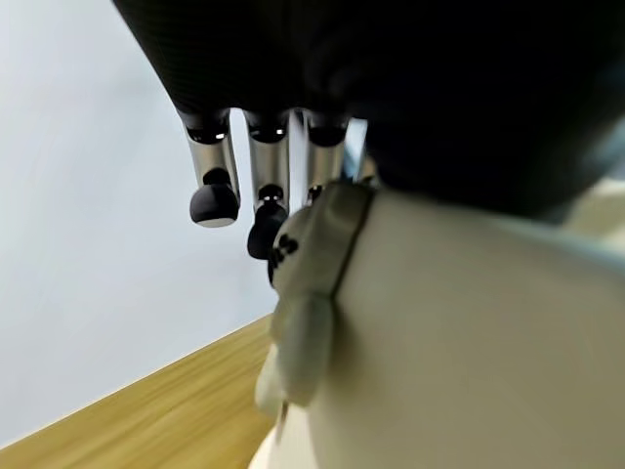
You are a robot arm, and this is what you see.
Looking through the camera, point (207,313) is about 0.161 m away.
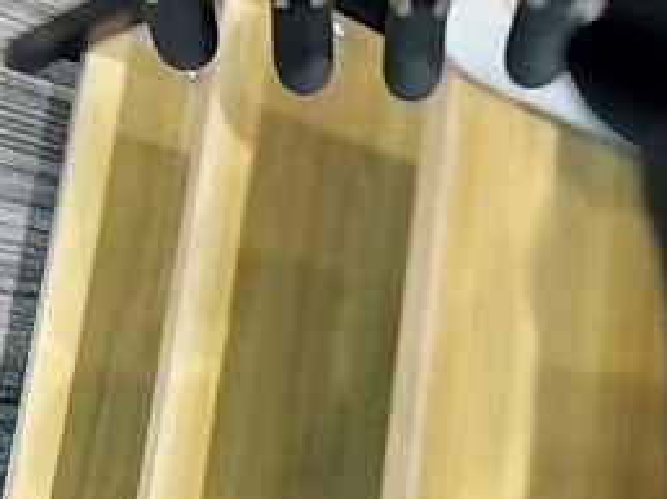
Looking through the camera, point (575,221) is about 0.363 m away.
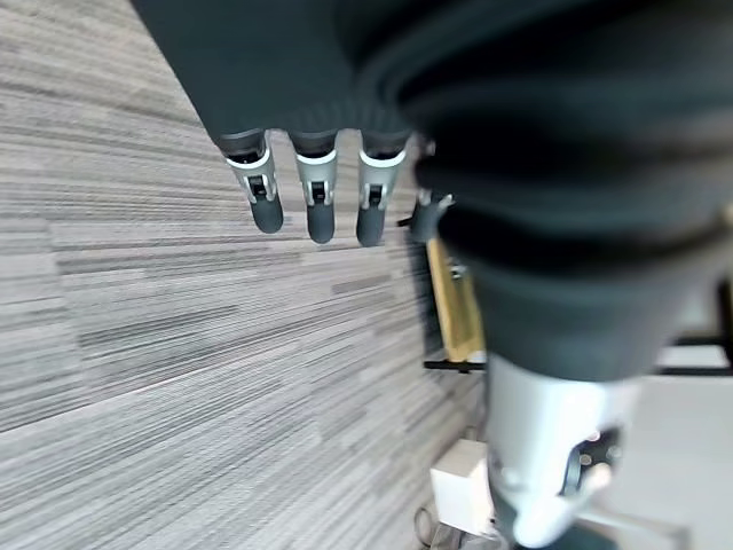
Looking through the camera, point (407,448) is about 1.123 m away.
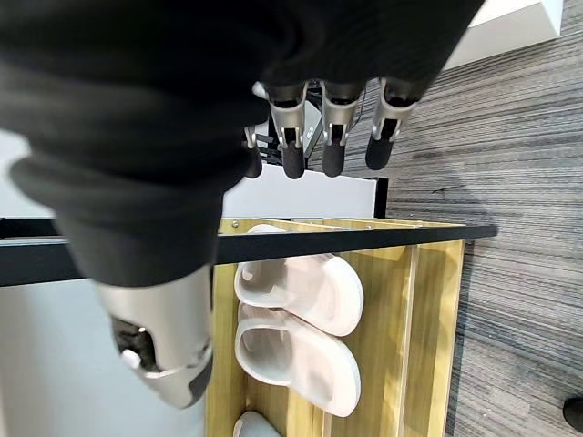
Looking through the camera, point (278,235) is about 0.258 m away.
